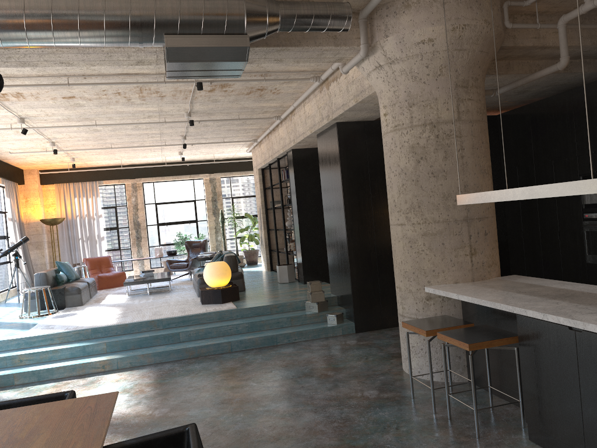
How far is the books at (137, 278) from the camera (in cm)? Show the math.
Edges: (126, 279), (146, 278)
Physical size ≈ 39.9 cm
Apparent size = √((146 − 126)² + (279 − 278)²) = 20 px
Focal length ≈ 520 px
Distance from the camera = focal length × physical size / apparent size = 520 × 39.9 / 20 = 1037.4 cm
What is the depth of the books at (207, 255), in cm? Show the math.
Edges: (197, 256), (214, 255)
Physical size ≈ 38.1 cm
Apparent size = √((214 − 197)² + (256 − 255)²) = 17 px
Distance from the camera = focal length × physical size / apparent size = 520 × 38.1 / 17 = 1165.4 cm
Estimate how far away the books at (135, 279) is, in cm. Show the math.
Edges: (126, 279), (145, 279)
Physical size ≈ 39.1 cm
Apparent size = 145 − 126 = 19 px
Distance from the camera = focal length × physical size / apparent size = 520 × 39.1 / 19 = 1070.1 cm
